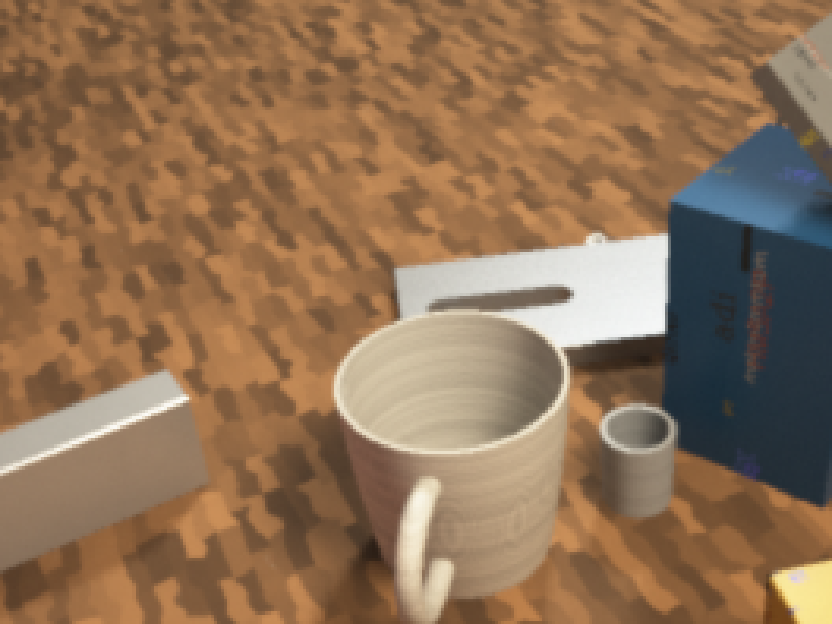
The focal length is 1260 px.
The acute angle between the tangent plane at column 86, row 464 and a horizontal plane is 90°.
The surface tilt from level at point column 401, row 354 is 86°.
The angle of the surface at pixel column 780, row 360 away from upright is 0°.
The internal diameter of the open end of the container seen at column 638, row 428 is 2.5 cm.
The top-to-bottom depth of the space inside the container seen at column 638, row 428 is 3.1 cm.
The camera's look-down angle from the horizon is 34°.
